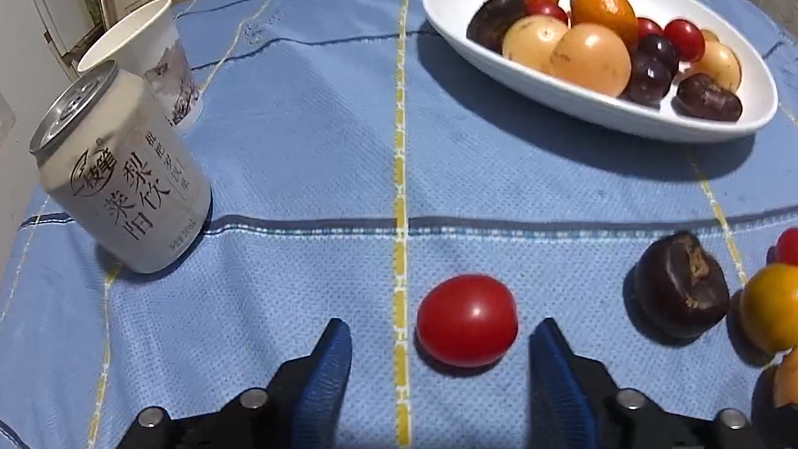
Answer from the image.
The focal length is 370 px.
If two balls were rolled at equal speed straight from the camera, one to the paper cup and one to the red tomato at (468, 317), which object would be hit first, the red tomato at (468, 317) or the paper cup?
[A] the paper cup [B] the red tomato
B
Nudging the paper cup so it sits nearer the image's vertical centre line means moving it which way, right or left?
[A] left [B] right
B
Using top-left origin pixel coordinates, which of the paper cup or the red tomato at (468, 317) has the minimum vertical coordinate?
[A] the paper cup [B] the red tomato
A
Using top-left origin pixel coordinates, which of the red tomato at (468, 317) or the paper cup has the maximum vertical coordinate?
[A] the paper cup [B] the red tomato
B
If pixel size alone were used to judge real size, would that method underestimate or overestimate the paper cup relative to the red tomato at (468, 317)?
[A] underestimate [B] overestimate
A
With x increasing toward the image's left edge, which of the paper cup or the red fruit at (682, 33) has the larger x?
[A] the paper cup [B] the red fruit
A
